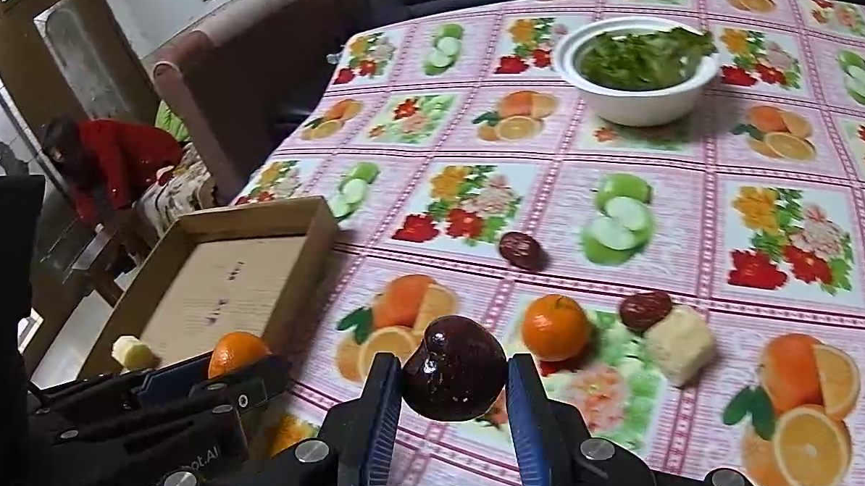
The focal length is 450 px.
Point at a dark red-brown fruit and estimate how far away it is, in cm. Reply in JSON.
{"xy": [455, 376], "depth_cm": 11.9}
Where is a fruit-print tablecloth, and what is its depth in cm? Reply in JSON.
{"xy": [801, 261], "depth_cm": 21.8}
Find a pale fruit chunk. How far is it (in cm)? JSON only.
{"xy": [679, 344], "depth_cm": 19.3}
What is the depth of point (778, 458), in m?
0.15
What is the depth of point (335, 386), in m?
0.27
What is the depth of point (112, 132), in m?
1.74
